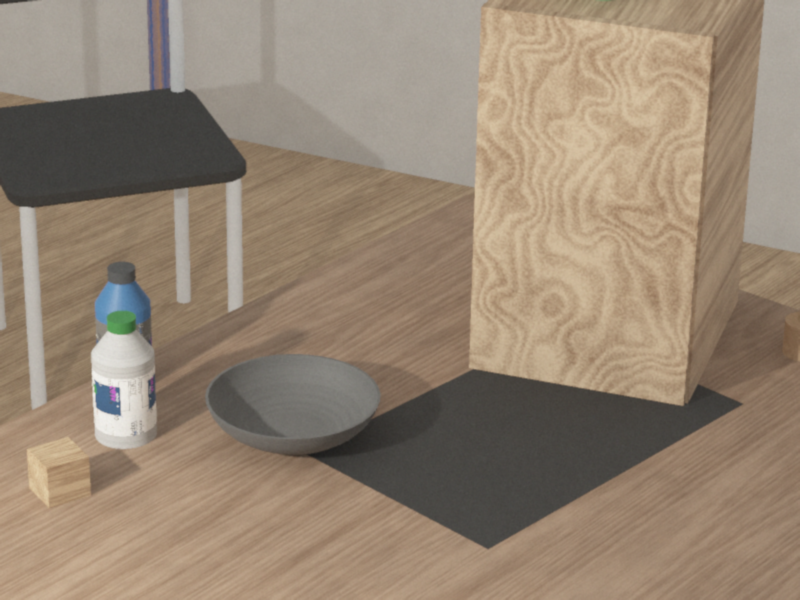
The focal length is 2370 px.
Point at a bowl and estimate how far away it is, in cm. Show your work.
Location: (292, 402)
Endpoints: (206, 404), (378, 404)
Size in pixels = 378 - 206 = 172 px
True size ≈ 18.0 cm
Distance from the camera = focal length * true size / size in pixels = 2370 * 18.0 / 172 = 248.0 cm
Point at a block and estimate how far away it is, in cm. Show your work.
Location: (59, 472)
Endpoints: (50, 442), (67, 502)
Size in pixels = sqrt((67 - 50)^2 + (502 - 442)^2) = 62 px
True size ≈ 6.4 cm
Distance from the camera = focal length * true size / size in pixels = 2370 * 6.4 / 62 = 244.6 cm
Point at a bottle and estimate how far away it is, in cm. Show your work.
Location: (124, 385)
Endpoints: (120, 310), (126, 448)
Size in pixels = sqrt((126 - 120)^2 + (448 - 310)^2) = 138 px
True size ≈ 14.6 cm
Distance from the camera = focal length * true size / size in pixels = 2370 * 14.6 / 138 = 250.7 cm
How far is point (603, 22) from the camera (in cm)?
240.8
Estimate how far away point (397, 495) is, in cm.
239.0
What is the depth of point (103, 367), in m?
2.427
